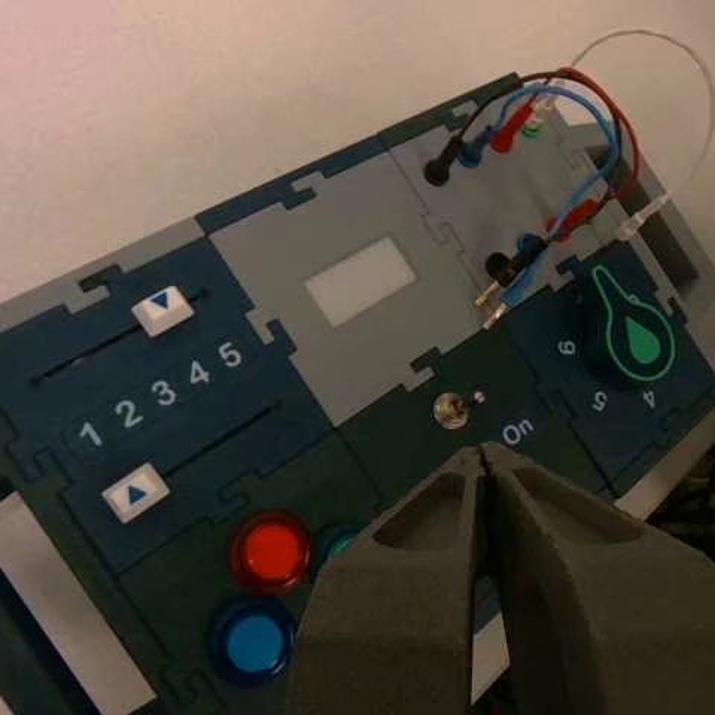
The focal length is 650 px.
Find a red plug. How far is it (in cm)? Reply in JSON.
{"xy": [504, 137], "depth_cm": 33.4}
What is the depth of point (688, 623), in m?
0.071
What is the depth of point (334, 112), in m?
0.407
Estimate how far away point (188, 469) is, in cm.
24.9
